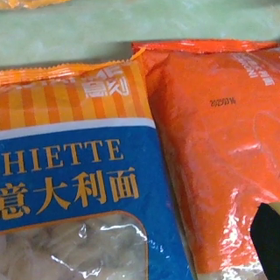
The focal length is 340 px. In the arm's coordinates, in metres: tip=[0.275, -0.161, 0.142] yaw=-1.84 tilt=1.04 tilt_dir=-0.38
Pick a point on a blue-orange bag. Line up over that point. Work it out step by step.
Blue-orange bag: at (2, 186)
Spot straight below the gripper: (80, 231)
Error right in the image ≈ -0.038 m
Error up in the image ≈ 0.018 m
Image right, in the arm's axes = (cos(yaw), sin(yaw)) = (cos(-1.84), sin(-1.84)) = (-0.266, -0.964)
Image up, in the arm's axes = (-sin(yaw), cos(yaw)) = (0.964, -0.266)
Move = error right × image right + error up × image up = -0.038 × (-0.266, -0.964) + 0.018 × (0.964, -0.266) = (0.027, 0.032) m
Target = tip + move = (0.275, -0.161) + (0.027, 0.032) = (0.302, -0.129) m
Length of the move = √(0.027² + 0.032²) = 0.042 m
Lined up to begin with (within 0.02 m)? 0.042 ≥ 0.02, so no
